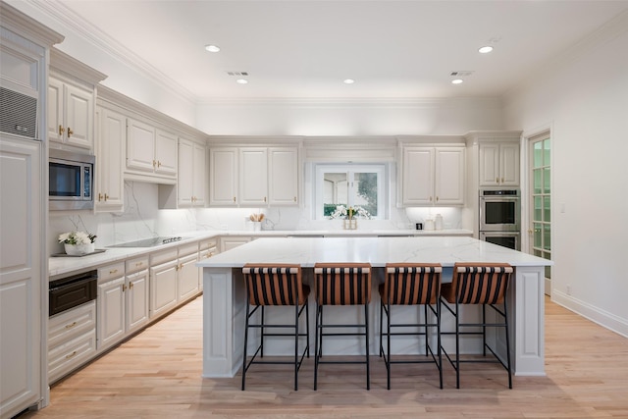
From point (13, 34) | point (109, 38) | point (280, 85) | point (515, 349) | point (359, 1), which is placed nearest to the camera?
point (13, 34)

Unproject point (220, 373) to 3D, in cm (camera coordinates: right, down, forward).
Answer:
(-72, 126, 266)

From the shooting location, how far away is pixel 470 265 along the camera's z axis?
2455 mm

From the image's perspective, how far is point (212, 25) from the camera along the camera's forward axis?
11.7 feet

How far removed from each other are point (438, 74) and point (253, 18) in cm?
279

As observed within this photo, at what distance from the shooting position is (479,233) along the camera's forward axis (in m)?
5.40

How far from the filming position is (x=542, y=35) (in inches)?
151

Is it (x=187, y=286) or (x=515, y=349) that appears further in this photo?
(x=187, y=286)

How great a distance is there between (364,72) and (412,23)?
133cm

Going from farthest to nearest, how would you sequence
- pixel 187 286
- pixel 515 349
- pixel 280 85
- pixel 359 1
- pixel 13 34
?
1. pixel 280 85
2. pixel 187 286
3. pixel 359 1
4. pixel 515 349
5. pixel 13 34

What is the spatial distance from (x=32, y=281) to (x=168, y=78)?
3744 millimetres

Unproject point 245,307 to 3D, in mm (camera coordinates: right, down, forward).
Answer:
(-566, 814, 2881)

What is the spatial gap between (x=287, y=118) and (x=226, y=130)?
3.64 ft

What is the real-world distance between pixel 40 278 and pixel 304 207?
4.28 m

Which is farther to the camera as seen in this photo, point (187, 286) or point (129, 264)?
point (187, 286)

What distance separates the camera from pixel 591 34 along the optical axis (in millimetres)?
3805

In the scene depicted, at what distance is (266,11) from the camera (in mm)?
3307

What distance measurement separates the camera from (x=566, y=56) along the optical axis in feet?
14.0

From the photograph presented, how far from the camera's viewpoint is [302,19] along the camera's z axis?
345 centimetres

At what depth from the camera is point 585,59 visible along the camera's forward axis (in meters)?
4.00

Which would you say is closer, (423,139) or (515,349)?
(515,349)

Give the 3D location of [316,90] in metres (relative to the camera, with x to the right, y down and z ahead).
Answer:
(0.04, -1.92, 5.61)

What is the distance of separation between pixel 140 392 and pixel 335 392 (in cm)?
138
